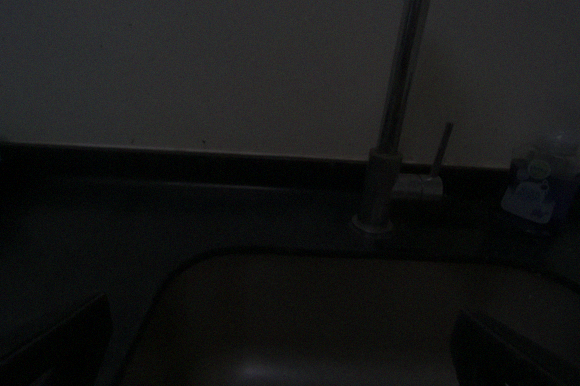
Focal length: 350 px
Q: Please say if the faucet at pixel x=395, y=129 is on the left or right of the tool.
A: The answer is right.
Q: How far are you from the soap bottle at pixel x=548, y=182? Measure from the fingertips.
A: About 409 millimeters straight-line.
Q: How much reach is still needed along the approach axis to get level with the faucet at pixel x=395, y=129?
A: Approx. 263 millimeters.
